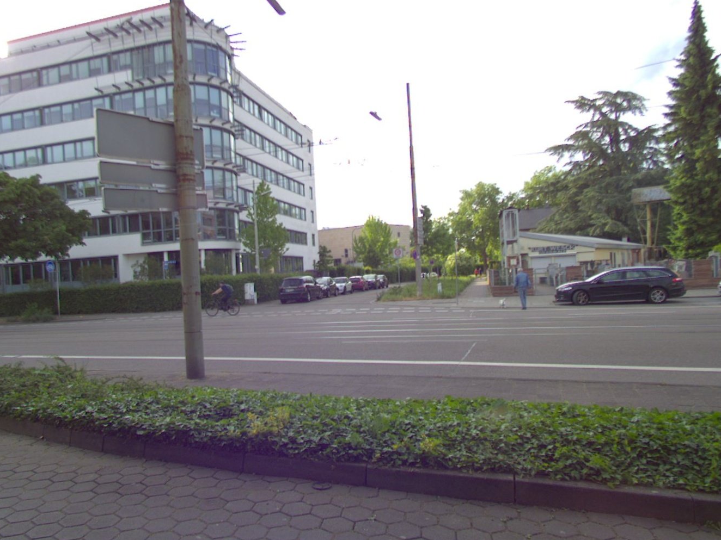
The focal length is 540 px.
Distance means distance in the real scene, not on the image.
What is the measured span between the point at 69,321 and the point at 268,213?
661 inches

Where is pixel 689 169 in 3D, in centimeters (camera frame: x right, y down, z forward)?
(2338, -695, 4187)

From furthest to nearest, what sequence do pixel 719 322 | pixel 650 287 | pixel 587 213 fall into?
pixel 587 213 → pixel 650 287 → pixel 719 322

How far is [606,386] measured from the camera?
7.67 m

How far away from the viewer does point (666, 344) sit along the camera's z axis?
37.7ft

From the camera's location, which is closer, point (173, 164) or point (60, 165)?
point (173, 164)

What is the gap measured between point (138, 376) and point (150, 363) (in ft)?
6.71

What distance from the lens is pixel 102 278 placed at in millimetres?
39022

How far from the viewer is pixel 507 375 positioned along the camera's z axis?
30.3 feet

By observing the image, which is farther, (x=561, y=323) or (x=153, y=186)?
(x=561, y=323)

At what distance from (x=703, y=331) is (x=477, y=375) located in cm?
689

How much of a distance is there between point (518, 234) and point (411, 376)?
862 inches

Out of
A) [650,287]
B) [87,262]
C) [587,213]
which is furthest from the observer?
[587,213]

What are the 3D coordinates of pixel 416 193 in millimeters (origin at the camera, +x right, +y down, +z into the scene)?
(3040, -4170, 31153)

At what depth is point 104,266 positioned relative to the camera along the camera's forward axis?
4712 centimetres

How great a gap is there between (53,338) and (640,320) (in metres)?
19.5

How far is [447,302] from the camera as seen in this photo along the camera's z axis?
2918cm

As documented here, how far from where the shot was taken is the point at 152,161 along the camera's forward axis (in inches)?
349

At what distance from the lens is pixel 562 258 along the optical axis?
1714 inches

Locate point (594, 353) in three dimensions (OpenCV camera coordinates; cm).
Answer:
(445, 156, 1095)

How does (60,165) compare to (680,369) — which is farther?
(60,165)

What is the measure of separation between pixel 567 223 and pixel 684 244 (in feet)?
109

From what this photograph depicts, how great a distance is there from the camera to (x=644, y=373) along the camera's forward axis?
29.4ft
